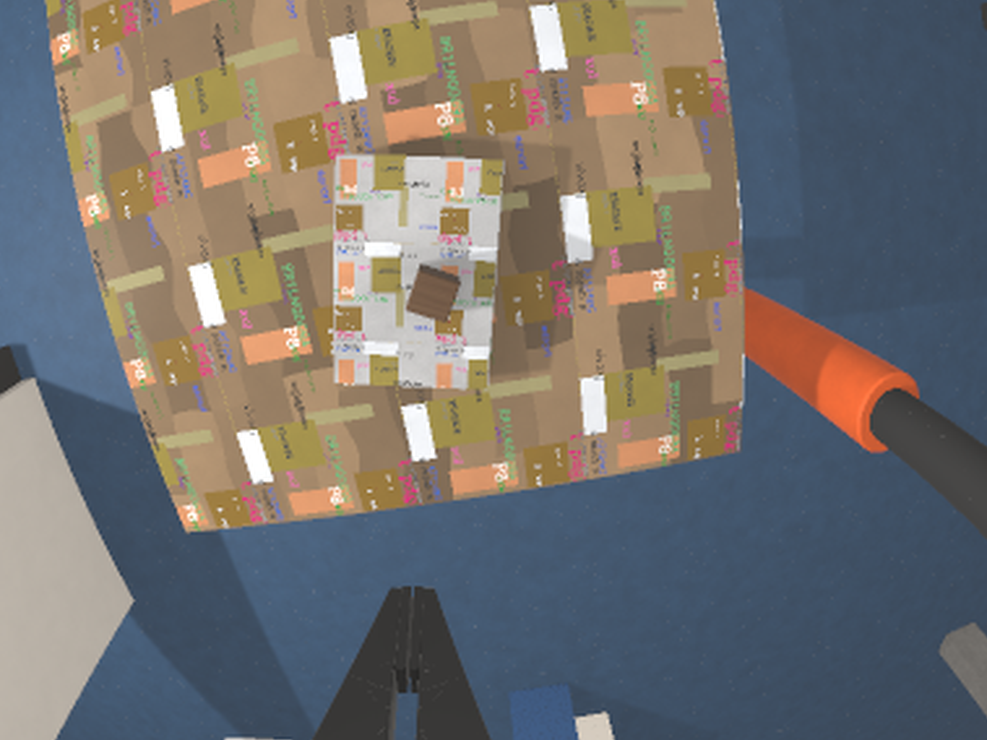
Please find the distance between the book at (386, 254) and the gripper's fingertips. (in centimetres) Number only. 31.8
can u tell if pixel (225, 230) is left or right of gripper left
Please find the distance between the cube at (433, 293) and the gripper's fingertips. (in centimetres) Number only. 28.3
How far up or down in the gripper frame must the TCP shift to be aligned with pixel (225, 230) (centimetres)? up by 5.4
